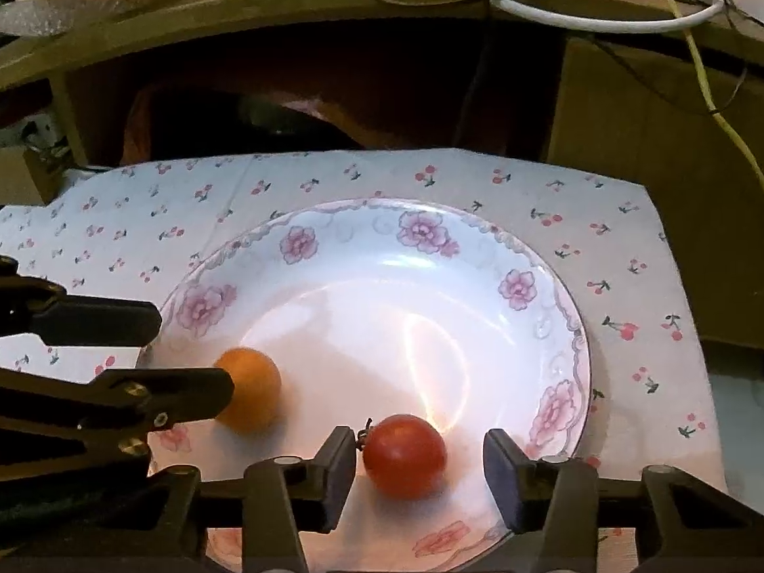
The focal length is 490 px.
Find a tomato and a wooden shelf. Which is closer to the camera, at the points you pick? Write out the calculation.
Tomato: at (404, 455), depth ≈ 15.2 cm
Wooden shelf: at (355, 4), depth ≈ 23.4 cm
Depths: 15.2 < 23.4
Answer: tomato
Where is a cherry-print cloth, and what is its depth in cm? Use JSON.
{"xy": [355, 181], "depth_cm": 29.6}
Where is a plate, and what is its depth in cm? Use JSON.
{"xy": [558, 293], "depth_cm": 19.1}
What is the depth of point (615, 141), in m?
0.285
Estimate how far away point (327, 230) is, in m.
0.235
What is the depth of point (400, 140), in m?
0.355
